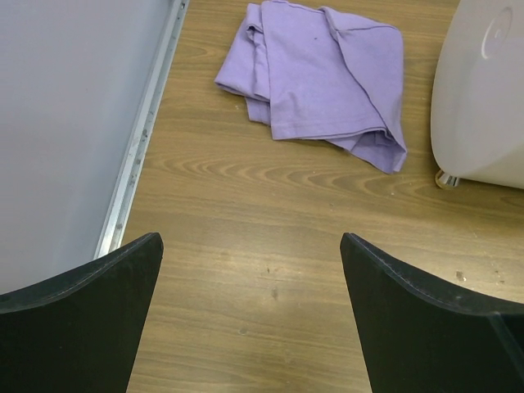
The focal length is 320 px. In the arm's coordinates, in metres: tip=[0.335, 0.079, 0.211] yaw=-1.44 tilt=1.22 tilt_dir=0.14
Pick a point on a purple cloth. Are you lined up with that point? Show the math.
Purple cloth: at (317, 74)
Spot straight below the gripper: (260, 282)
Error right in the picture: about 0.065 m
Error up in the picture: about 0.227 m
Picture right, in the arm's axes = (cos(yaw), sin(yaw)) = (cos(-1.44), sin(-1.44)) = (0.130, -0.991)
Picture up, in the arm's axes = (-sin(yaw), cos(yaw)) = (0.991, 0.130)
Move = error right * picture right + error up * picture up = 0.065 * (0.130, -0.991) + 0.227 * (0.991, 0.130) = (0.233, -0.035) m
Target = tip + move = (0.335, 0.079) + (0.233, -0.035) = (0.568, 0.044) m
Length of the move = sqrt(0.233^2 + (-0.035)^2) = 0.236 m
Lined up (within 0.02 m)? 0.236 >= 0.02, so no
